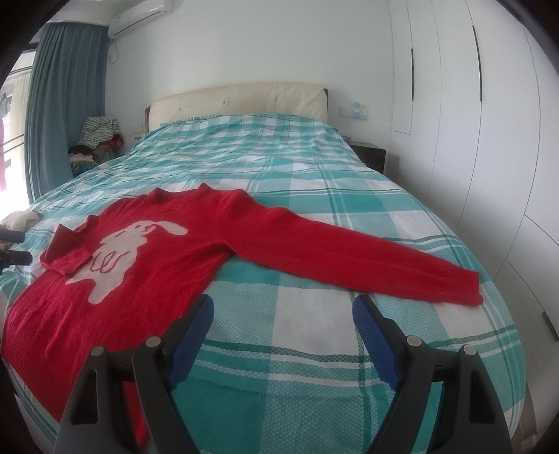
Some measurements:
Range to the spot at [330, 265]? I'd estimate 249 millimetres.
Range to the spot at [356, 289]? I'd estimate 215 millimetres.
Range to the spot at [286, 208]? I'd estimate 345 millimetres.
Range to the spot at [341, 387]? I'd estimate 130 millimetres.
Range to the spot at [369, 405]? I'd estimate 114 millimetres.
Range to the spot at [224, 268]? I'd estimate 242 millimetres.
